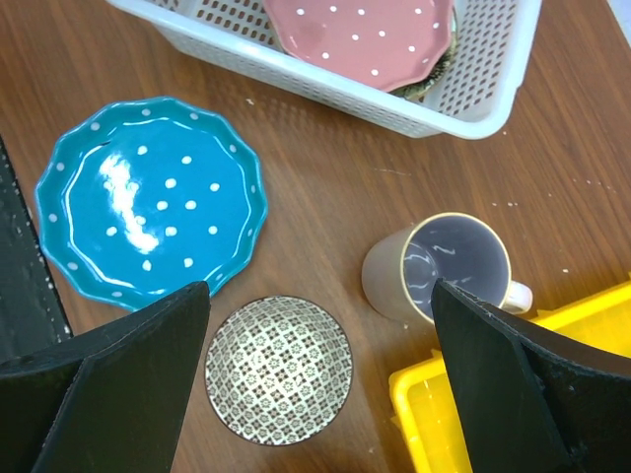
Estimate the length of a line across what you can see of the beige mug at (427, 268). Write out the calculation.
Physical span ≈ 13.1 cm
Edges: (362, 276), (509, 260)
Apparent span = √((509 - 362)² + (276 - 260)²) = 148 px
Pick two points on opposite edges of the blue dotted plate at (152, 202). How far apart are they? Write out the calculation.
Physical span ≈ 19.2 cm
Edges: (40, 223), (262, 179)
Apparent span = √((262 - 40)² + (223 - 179)²) = 226 px
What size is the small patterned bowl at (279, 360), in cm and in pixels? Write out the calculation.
Physical span ≈ 11.5 cm
Edges: (278, 296), (278, 444)
Apparent span = 444 - 296 = 148 px
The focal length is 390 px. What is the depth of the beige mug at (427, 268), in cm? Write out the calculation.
Depth = focal length · physical span / apparent span = 390 · 13.1 / 148 = 34.5 cm
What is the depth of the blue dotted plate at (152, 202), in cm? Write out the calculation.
Depth = focal length · physical span / apparent span = 390 · 19.2 / 226 = 33.1 cm
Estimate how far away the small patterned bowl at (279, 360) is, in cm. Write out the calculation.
Depth = focal length · physical span / apparent span = 390 · 11.5 / 148 = 30.3 cm
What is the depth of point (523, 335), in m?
0.089
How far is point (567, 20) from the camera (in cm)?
47.3
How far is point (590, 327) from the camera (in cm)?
41.5
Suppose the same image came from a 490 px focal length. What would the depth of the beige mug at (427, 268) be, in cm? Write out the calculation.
Depth = focal length · physical span / apparent span = 490 · 13.1 / 148 = 43.4 cm
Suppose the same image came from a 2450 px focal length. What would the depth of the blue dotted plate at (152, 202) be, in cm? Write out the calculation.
Depth = focal length · physical span / apparent span = 2450 · 19.2 / 226 = 208.1 cm
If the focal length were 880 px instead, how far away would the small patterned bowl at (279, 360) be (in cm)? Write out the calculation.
Depth = focal length · physical span / apparent span = 880 · 11.5 / 148 = 68.4 cm
